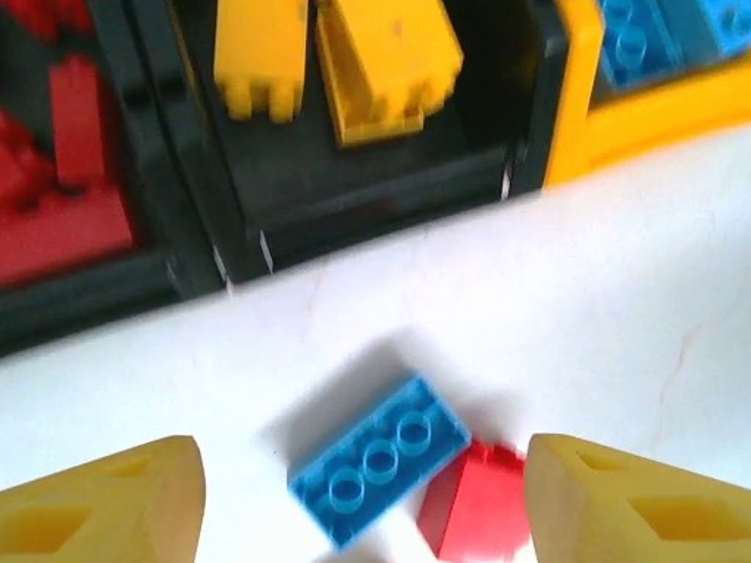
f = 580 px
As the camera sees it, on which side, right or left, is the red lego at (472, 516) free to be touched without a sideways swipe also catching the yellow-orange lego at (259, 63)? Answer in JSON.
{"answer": "right"}

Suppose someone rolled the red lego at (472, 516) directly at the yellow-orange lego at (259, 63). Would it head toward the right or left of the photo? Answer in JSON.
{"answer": "left"}

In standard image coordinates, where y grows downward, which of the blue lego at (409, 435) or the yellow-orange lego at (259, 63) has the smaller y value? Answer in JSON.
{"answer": "the yellow-orange lego"}

